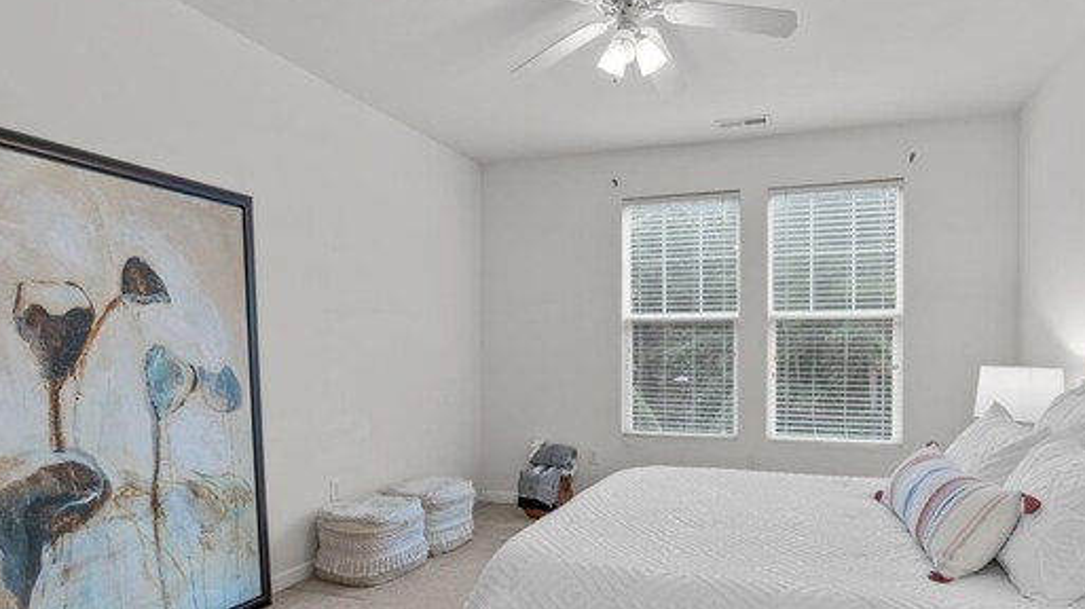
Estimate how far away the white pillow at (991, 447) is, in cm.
225.6
